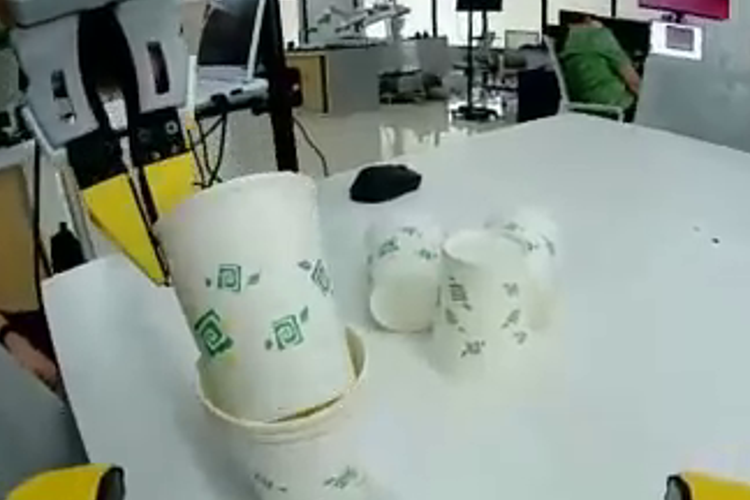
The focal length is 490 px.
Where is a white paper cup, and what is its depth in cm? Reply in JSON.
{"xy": [484, 329], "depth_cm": 30.1}
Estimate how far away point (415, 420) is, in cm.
28.5
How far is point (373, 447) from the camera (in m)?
0.27
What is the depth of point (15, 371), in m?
0.26
